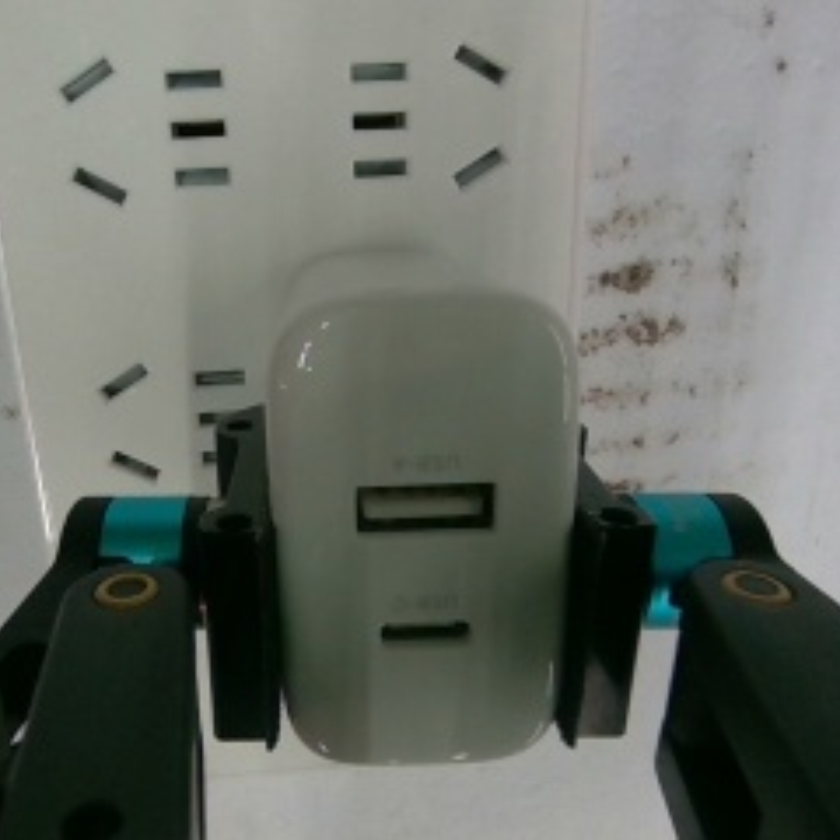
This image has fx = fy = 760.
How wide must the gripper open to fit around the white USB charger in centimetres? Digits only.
3.0
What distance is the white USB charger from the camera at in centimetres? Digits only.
7.7
